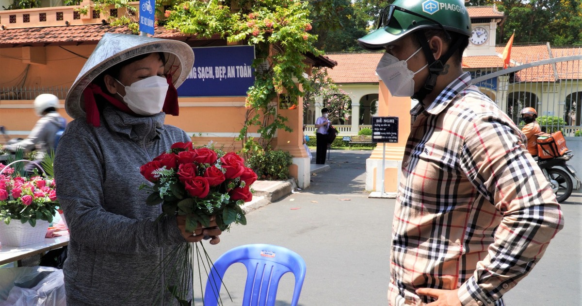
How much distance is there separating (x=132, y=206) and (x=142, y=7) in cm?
302

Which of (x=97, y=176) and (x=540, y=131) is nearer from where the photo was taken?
(x=97, y=176)

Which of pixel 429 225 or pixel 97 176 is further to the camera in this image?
pixel 97 176

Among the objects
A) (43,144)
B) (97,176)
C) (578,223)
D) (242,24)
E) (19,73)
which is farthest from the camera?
(19,73)

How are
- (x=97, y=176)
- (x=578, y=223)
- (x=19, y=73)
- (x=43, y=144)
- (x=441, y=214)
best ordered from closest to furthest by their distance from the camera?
(x=441, y=214)
(x=97, y=176)
(x=43, y=144)
(x=578, y=223)
(x=19, y=73)

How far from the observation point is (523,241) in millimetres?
1310

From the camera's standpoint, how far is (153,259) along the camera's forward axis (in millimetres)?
1970

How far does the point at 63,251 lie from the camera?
3.82 m

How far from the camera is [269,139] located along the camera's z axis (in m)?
10.0

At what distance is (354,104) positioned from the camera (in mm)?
30844

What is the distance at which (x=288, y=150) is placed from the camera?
1031cm

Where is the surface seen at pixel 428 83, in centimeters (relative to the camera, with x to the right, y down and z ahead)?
(51, -26, 170)

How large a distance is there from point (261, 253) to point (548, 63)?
6.30m

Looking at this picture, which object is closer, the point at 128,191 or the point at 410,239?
the point at 410,239

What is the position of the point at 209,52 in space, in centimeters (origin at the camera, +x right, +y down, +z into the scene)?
(-178, -218, 1006)

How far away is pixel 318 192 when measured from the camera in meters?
10.2

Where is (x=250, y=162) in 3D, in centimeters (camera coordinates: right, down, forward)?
(-86, 20, 974)

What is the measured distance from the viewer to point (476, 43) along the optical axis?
80.8 ft

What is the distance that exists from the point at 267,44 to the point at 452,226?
839 cm

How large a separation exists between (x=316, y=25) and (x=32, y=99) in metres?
7.47

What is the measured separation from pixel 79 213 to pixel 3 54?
12557mm

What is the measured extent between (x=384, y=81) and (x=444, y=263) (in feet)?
2.54

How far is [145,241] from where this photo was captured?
1.77 metres
